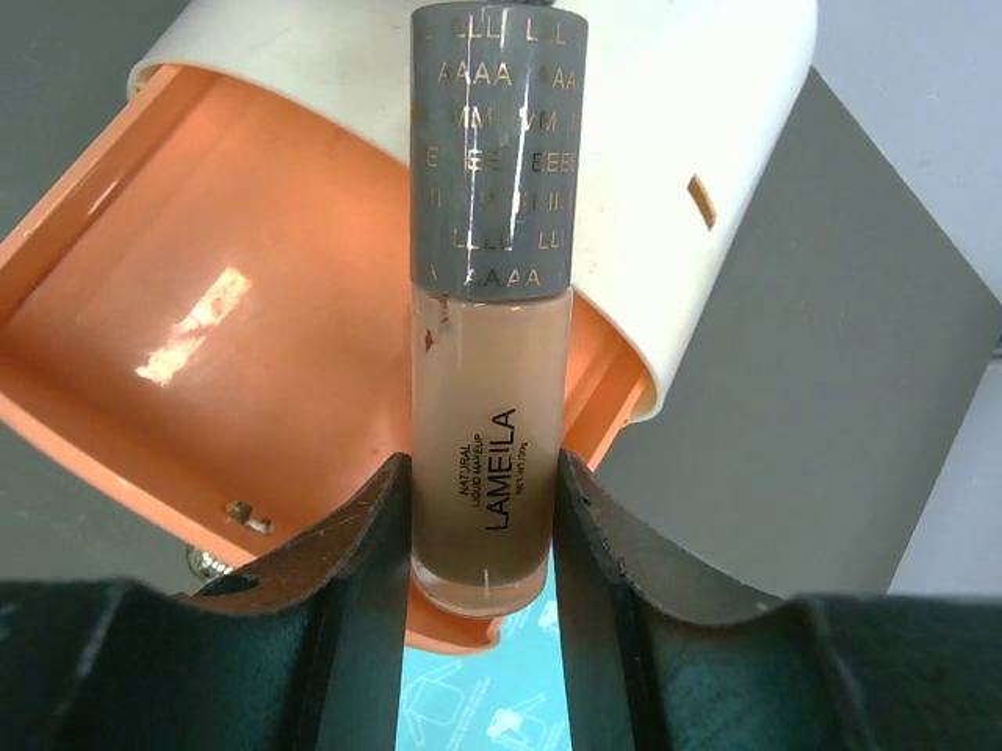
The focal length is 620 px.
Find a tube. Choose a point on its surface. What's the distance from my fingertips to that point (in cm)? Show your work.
Where the fingertips would meet: at (485, 464), depth: about 14.9 cm
Tube: at (495, 66), depth: about 10.1 cm
Forward = object depth - fingertip depth = 10.1 - 14.9 = -4.8 cm
Right of the fingertips: about 0.3 cm
Down from the fingertips: about -7.2 cm
Distance = sqrt(forward^2 + right^2 + down^2) = sqrt((-4.8)^2 + 0.3^2 + (-7.2)^2) = 8.7 cm
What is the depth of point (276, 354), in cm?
21.3
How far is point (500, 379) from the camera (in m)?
0.117
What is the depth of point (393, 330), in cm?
22.7
